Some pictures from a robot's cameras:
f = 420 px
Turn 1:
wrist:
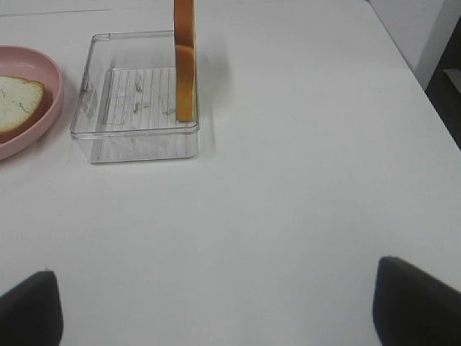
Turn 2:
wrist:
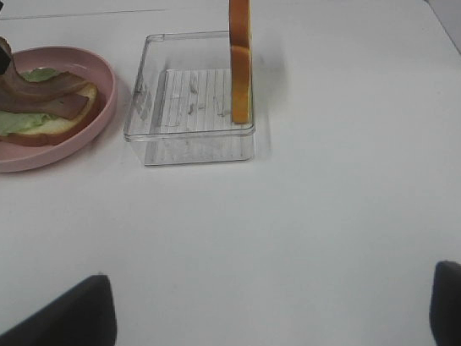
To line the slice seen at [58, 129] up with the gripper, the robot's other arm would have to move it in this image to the right.
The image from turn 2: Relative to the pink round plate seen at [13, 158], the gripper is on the right.
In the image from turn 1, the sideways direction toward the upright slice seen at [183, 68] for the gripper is left.
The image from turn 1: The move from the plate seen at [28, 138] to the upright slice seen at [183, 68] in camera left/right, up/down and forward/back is 17 cm right, 7 cm up and 2 cm back.
